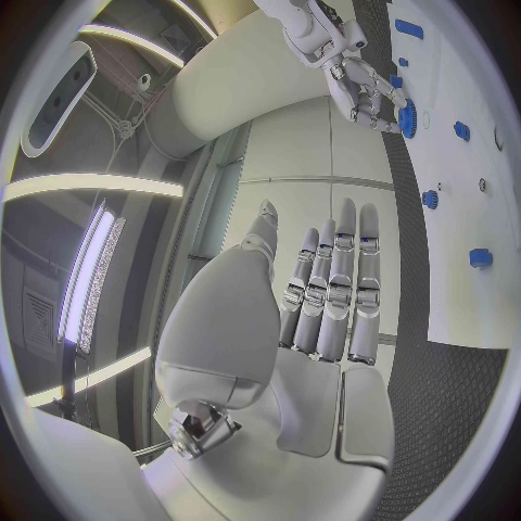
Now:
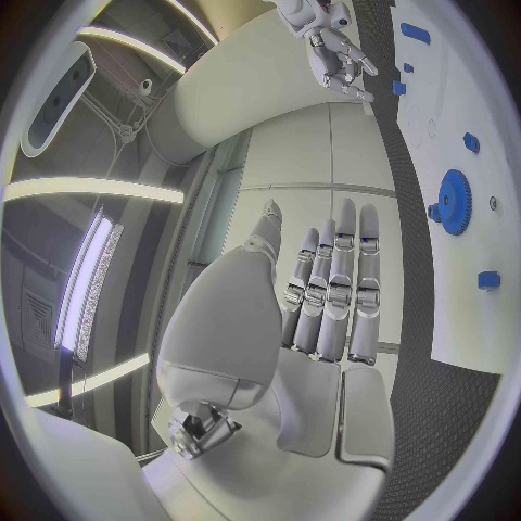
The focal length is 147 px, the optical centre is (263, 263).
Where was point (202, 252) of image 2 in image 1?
[202, 246]
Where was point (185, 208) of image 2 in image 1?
[184, 202]
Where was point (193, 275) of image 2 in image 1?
[193, 270]
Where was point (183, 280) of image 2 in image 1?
[184, 274]
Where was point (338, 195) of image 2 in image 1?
[337, 190]
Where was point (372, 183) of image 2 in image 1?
[371, 177]
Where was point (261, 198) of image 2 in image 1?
[260, 191]
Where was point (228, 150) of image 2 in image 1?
[227, 143]
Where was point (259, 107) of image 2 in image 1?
[259, 101]
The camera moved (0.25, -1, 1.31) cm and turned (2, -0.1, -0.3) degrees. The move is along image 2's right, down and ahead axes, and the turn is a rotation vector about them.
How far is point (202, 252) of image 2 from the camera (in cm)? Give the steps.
Match in image 1: (202, 246)
Lens distortion: small
Corrected for the turn = (202, 246) rotated by (-2, 0.1, 0.3) degrees = (203, 251)
Parallax in x = 203 − 202 = 1 px, too small to triangulate
Depth by eye ≈ 191.1 cm
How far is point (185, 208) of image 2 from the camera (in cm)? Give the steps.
Match in image 1: (184, 202)
Lens distortion: too large to triangulate
Depth by eye ≈ 178.3 cm
